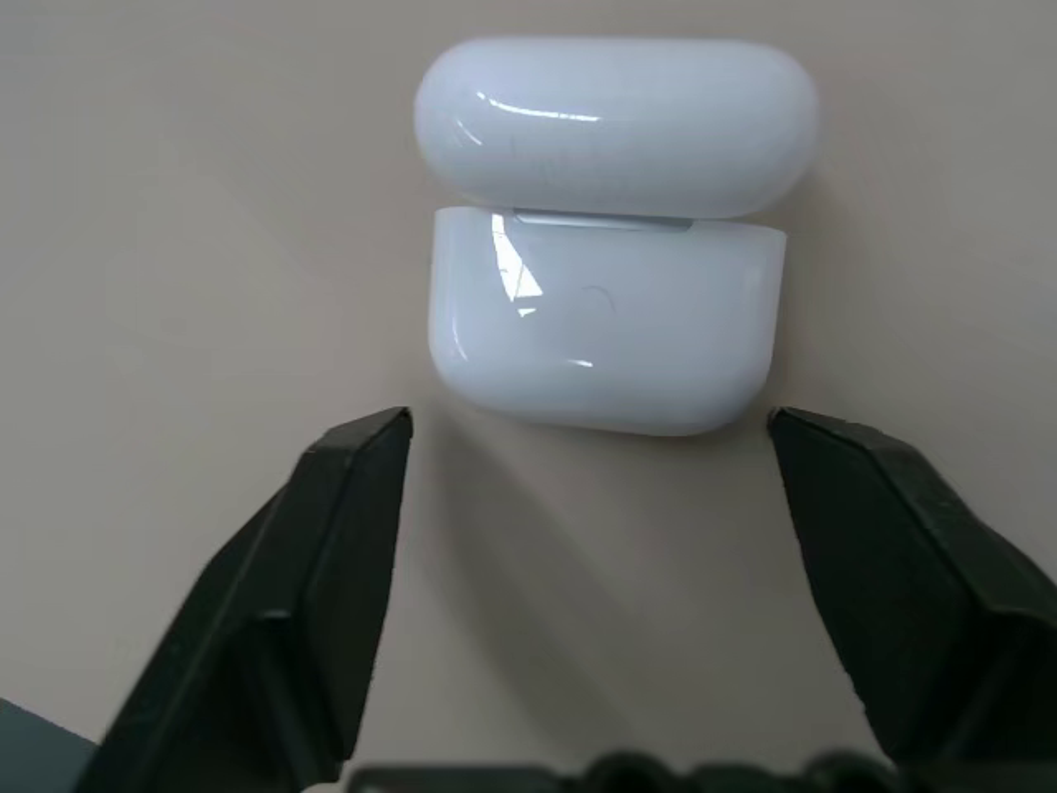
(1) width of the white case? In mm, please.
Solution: 47 millimetres
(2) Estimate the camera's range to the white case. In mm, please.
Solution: 86 millimetres
